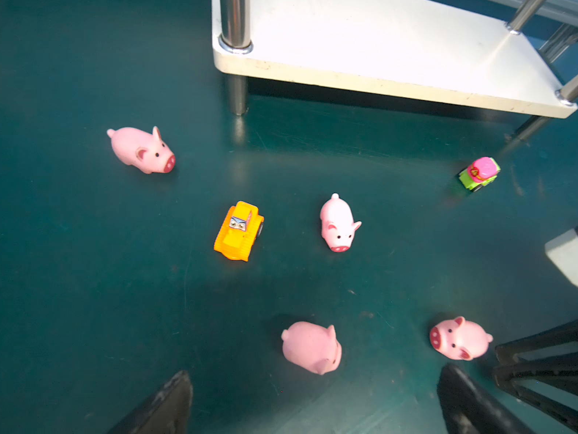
### Which side of the pig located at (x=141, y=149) would I tap, right or left as seen in the image, to move it farther from the orange car?
A: left B: right
B

### After the wrist spins the camera half a turn around its viewing axis, where would the orange car be relative to the pig: left or right?
A: left B: right
A

### If you cropped rows off the top of the photo one at a time, which of the orange car or the pig would disappear first?
A: the orange car B: the pig
B

